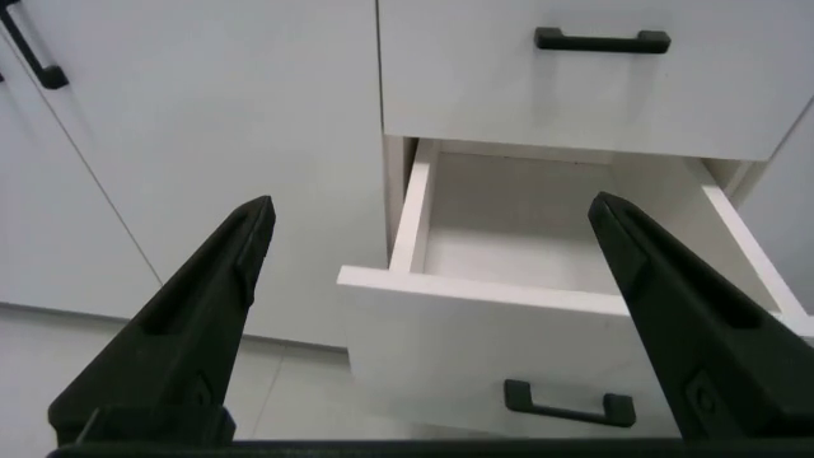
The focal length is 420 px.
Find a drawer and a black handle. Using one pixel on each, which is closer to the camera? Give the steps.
Drawer: at (705, 101), depth: about 37.0 cm
Black handle: at (651, 42), depth: about 33.0 cm
Depths: 33.0 < 37.0
Closer: black handle
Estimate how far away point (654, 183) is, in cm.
53.3
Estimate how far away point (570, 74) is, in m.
0.370
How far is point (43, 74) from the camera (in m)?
0.425
